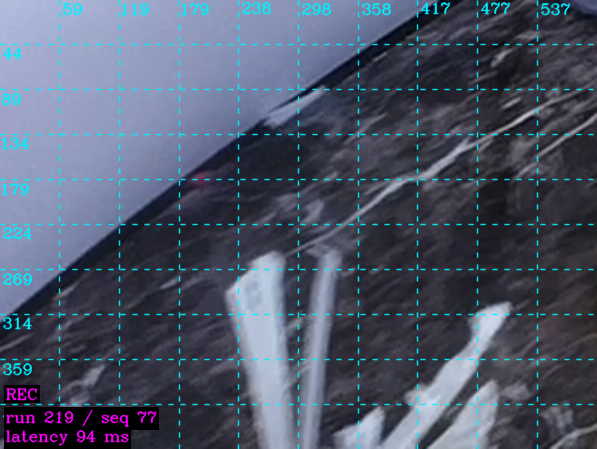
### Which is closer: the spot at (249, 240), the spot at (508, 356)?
the spot at (508, 356)

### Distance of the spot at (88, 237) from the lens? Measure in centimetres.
64.7 cm

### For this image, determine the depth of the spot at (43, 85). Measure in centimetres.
54.5 cm

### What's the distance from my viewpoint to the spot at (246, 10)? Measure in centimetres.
64.2 cm

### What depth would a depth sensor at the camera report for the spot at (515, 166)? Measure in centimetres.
61.9 cm

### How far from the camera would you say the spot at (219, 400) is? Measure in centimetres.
52.3 cm

